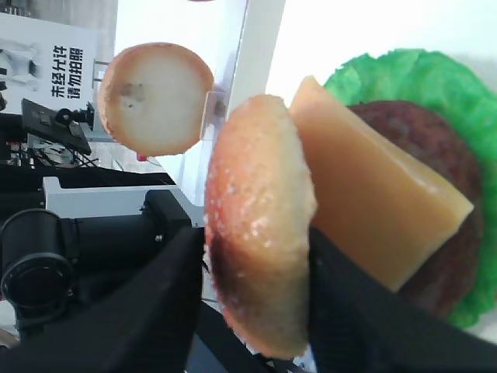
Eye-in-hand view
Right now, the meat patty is 6.4cm from the gripper tips.
